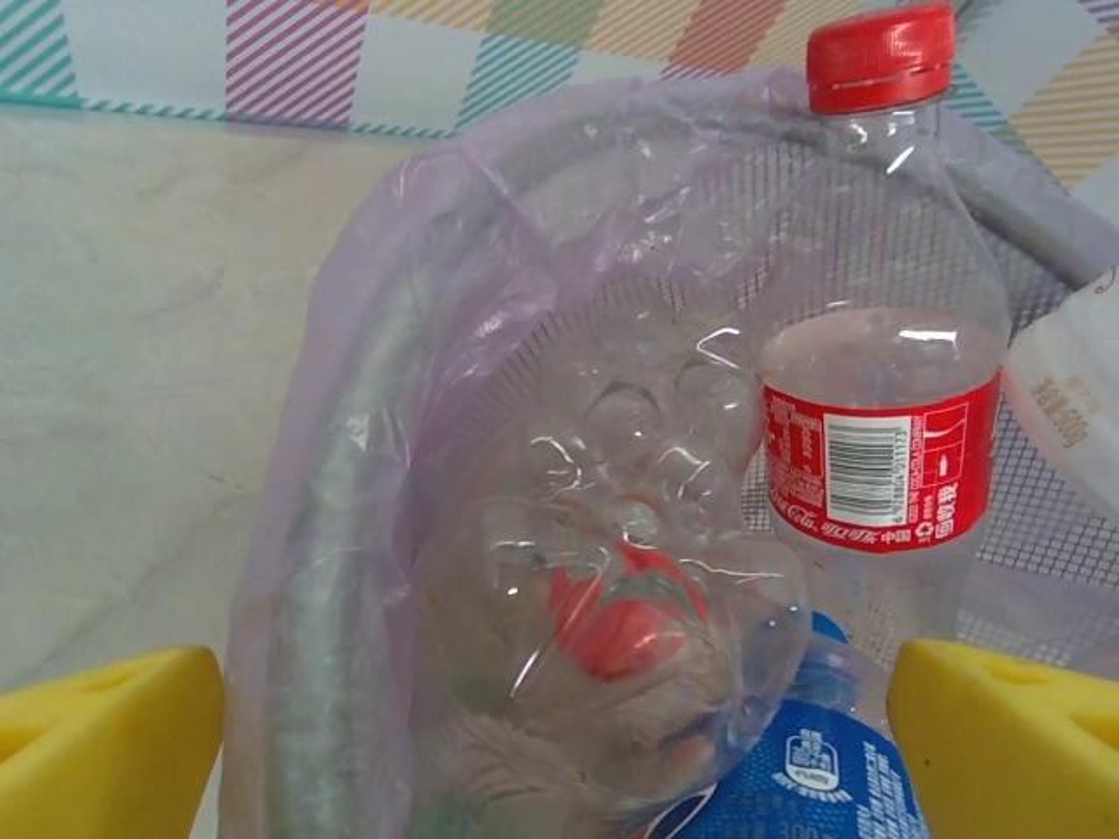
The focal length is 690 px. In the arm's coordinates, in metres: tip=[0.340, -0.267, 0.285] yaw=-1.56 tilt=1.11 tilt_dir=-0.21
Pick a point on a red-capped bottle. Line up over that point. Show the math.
Red-capped bottle: at (883, 437)
Spot straight below the gripper: (303, 828)
Gap right in the image ~ 0.099 m
Gap up in the image ~ 0.073 m
Image right, in the arm's axes = (cos(yaw), sin(yaw)) = (cos(-1.56), sin(-1.56)) = (0.011, -1.000)
Image up, in the arm's axes = (-sin(yaw), cos(yaw)) = (1.000, 0.011)
Move = gap right * image right + gap up * image up = 0.099 * (0.011, -1.000) + 0.073 * (1.000, 0.011) = (0.074, -0.098) m
New position = tip + move = (0.340, -0.267) + (0.074, -0.098) = (0.414, -0.365) m
Distance to move = sqrt(0.074**2 + (-0.098)**2) = 0.123 m
Lined up before moving (within 0.02 m)? 0.123 >= 0.02, so no
